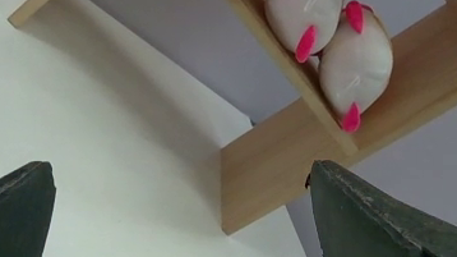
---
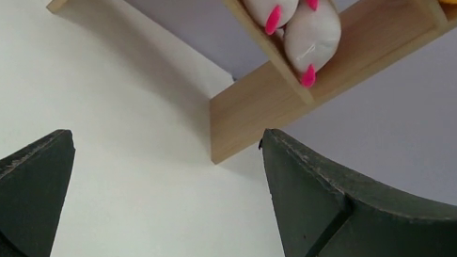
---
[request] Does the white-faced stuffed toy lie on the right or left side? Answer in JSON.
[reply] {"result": "right"}
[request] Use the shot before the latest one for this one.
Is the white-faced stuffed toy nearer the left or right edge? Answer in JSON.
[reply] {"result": "right"}
